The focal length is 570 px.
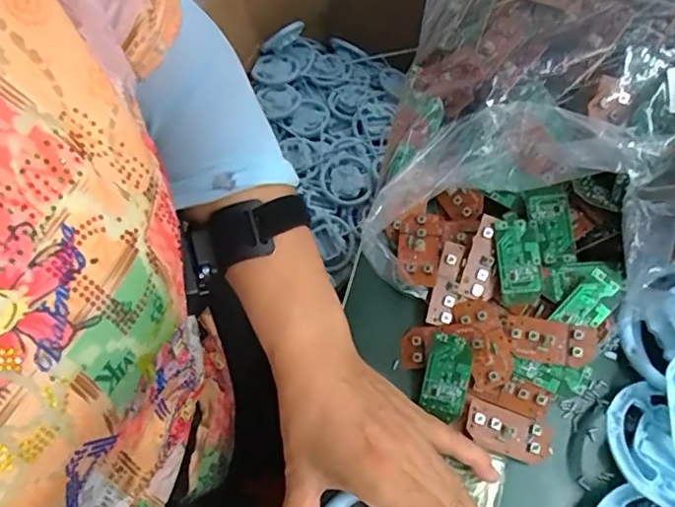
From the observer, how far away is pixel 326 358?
0.327 metres

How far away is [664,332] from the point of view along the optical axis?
40.1 cm

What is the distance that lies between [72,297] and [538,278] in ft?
1.013

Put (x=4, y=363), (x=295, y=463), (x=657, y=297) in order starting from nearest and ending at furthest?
(x=4, y=363) < (x=295, y=463) < (x=657, y=297)

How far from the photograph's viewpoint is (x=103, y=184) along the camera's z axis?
0.717 ft

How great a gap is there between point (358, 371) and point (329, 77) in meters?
0.990

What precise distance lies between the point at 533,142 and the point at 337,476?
0.262 m

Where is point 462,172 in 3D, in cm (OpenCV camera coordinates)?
(9.1, -5.9, 41.5)

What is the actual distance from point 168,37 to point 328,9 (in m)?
0.957

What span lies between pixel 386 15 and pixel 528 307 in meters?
0.907

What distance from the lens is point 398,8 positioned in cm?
113.2

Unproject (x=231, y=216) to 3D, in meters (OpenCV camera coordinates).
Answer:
(-0.064, -0.022, 0.345)

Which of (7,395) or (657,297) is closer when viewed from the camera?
(7,395)

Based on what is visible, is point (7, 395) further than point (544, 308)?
No

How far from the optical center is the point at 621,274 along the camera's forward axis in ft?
1.324

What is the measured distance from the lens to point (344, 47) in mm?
1284

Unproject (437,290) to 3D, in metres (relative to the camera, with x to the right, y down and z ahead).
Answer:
(0.072, 0.027, 0.413)

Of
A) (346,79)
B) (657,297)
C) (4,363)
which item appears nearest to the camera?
(4,363)

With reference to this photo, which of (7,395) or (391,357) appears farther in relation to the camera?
(391,357)

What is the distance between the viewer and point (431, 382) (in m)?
0.388

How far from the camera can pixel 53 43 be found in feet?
0.696

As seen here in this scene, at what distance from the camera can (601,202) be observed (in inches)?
15.68

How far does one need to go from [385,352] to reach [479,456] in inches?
3.87
